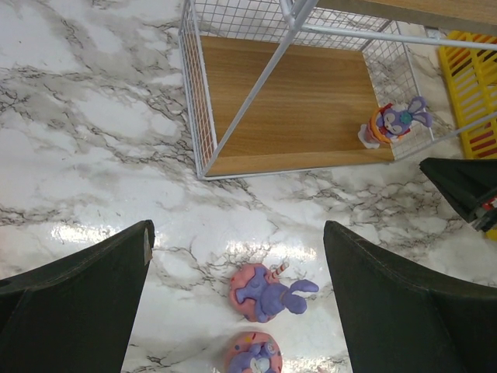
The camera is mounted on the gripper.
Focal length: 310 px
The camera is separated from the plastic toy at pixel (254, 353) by 11.8 inches.
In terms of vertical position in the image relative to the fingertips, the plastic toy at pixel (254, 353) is further down.
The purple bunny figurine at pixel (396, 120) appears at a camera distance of 15.0 inches.
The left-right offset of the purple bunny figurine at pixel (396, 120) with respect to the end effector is 7.5 inches right.
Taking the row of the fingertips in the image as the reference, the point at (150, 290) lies below it.
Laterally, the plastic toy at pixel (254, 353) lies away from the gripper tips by 0.4 inches right.
